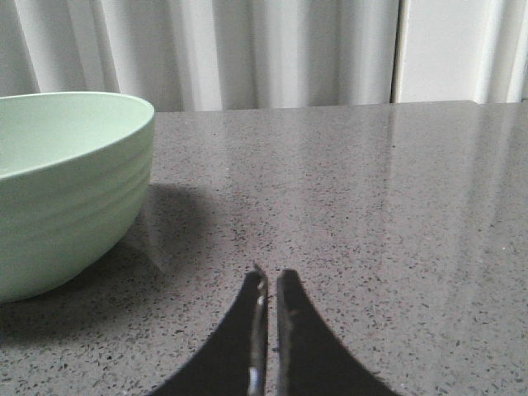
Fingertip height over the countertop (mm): 83
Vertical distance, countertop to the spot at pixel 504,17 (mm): 122
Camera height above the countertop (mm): 162
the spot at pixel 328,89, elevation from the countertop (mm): 21
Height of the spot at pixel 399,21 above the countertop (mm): 119
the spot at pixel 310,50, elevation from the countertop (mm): 86
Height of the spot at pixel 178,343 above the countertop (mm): 0
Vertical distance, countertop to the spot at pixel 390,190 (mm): 0
